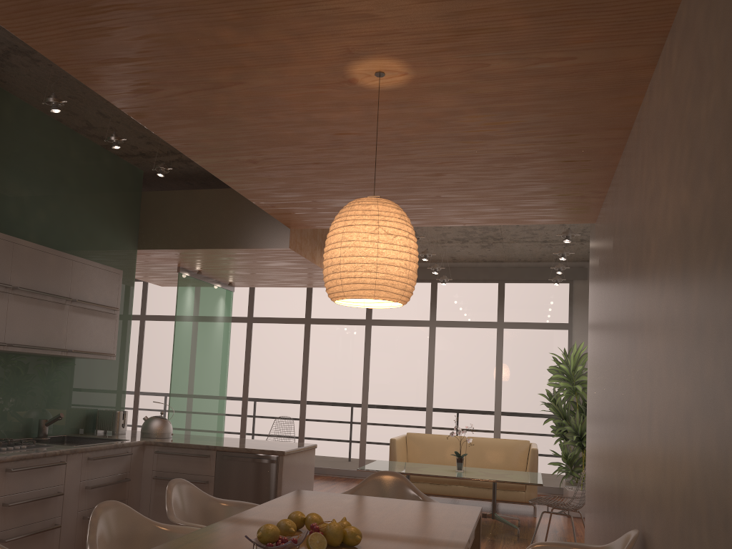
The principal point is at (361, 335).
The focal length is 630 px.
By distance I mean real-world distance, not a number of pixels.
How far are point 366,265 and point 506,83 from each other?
43.6 inches

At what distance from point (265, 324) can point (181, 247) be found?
14.9ft

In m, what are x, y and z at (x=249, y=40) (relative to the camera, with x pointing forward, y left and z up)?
(2.58, 0.46, 1.21)

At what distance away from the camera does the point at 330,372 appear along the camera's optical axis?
1007 cm

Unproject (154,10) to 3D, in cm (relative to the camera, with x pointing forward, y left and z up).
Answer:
(240, 79, 124)

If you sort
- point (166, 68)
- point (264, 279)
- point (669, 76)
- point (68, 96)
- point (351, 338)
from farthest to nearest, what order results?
point (351, 338)
point (264, 279)
point (68, 96)
point (166, 68)
point (669, 76)

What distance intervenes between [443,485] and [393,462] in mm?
807

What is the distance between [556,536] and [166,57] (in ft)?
18.5

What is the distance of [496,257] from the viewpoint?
9238 millimetres

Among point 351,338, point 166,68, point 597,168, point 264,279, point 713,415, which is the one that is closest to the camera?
point 713,415

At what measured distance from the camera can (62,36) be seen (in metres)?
2.62

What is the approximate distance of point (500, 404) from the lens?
30.7 ft

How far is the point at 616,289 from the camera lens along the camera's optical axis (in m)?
3.67

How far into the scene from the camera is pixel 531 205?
4627mm

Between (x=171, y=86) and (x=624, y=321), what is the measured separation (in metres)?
2.57

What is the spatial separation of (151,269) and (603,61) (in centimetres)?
567

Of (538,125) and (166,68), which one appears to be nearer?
(166,68)

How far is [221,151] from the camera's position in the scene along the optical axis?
385 cm

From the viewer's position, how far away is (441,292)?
32.0ft

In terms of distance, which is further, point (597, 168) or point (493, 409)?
point (493, 409)

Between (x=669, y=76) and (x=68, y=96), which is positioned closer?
(x=669, y=76)

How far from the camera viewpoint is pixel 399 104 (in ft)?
10.1

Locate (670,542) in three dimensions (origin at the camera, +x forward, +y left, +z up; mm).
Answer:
(2155, -1054, -705)
